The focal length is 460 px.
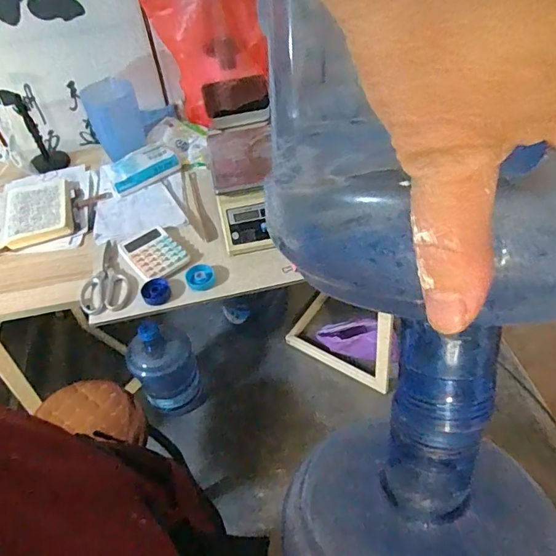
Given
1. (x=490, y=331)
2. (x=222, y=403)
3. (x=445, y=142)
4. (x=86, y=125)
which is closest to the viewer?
(x=445, y=142)

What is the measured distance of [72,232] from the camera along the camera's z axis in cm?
108.6

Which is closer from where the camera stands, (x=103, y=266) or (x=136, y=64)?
(x=103, y=266)

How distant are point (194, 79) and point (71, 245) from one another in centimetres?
58.6

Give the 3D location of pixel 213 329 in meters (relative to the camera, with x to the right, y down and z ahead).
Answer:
(-0.257, 0.208, 1.827)

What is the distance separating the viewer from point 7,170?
1.272m

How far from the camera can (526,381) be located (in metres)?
1.586

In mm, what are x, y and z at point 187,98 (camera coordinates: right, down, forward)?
(-255, -509, 1294)

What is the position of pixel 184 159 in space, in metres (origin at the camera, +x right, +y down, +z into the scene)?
(-0.251, -0.318, 1.230)

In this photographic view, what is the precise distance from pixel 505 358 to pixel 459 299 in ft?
5.553

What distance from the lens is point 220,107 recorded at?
1.304 m

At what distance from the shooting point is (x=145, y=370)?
1.425m

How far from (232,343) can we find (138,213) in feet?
2.720

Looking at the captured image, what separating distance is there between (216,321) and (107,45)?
1.019m

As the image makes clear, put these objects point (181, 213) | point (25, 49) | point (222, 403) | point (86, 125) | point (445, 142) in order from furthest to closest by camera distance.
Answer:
point (222, 403)
point (86, 125)
point (25, 49)
point (181, 213)
point (445, 142)

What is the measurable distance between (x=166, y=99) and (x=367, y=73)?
1.454 metres

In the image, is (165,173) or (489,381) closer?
(489,381)

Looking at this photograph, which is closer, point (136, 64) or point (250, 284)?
point (250, 284)

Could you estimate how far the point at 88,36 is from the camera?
1316 mm

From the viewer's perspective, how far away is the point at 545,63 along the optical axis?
101 millimetres

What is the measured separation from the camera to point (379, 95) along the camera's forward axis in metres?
0.122

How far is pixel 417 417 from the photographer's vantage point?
261mm

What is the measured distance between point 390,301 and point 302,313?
1633mm
